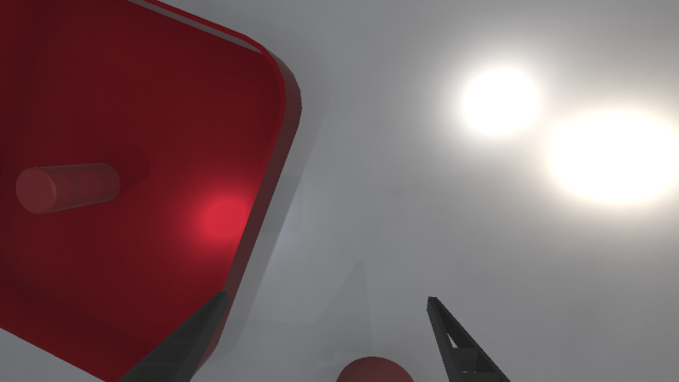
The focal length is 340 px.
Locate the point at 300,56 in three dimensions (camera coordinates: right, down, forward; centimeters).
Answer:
(-2.6, -9.1, 23.1)

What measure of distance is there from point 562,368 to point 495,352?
0.145 ft

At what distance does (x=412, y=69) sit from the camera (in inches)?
8.72

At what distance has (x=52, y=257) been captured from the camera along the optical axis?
11.03 inches

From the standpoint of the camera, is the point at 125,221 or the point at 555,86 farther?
the point at 125,221

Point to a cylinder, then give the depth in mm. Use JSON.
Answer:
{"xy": [66, 187], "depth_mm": 217}

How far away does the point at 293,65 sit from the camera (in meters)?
0.233

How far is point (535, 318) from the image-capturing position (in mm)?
231

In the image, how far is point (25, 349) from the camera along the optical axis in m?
0.301

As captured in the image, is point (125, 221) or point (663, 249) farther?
point (125, 221)

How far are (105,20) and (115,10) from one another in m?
0.011

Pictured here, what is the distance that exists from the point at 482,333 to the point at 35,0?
40.0cm

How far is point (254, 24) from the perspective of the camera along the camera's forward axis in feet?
0.765

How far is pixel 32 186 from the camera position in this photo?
211mm

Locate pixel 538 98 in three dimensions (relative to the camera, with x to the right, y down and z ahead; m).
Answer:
(0.124, -0.058, 0.213)

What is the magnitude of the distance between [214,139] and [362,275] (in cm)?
14.4

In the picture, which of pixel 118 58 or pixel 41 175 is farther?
pixel 118 58

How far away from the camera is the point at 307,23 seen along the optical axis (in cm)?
22.8

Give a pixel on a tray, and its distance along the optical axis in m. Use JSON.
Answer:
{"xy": [166, 156], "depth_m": 0.253}
